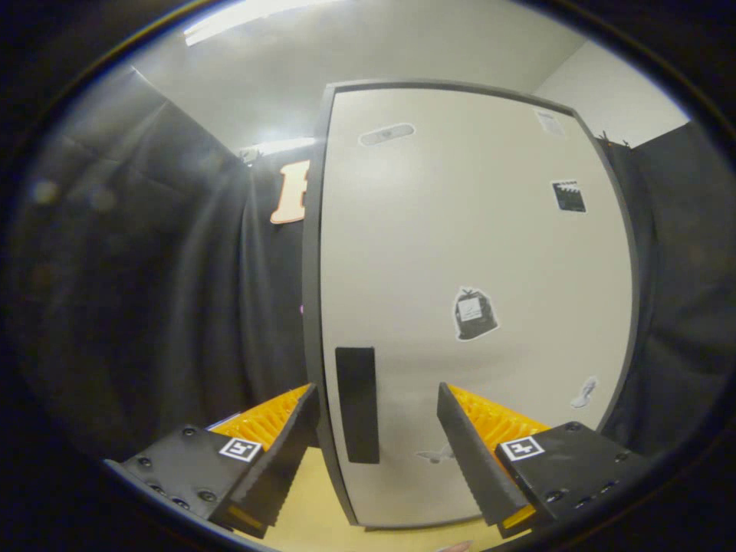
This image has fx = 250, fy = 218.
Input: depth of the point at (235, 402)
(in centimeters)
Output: 74.2 cm.
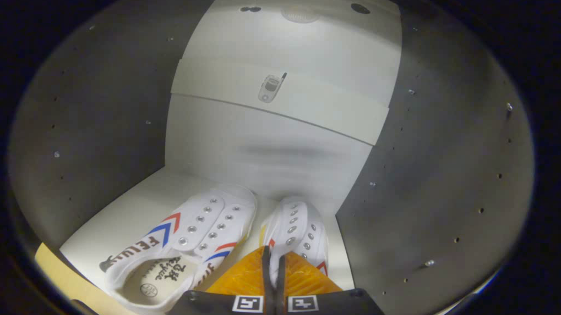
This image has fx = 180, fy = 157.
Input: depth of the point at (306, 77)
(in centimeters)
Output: 23.7 cm.
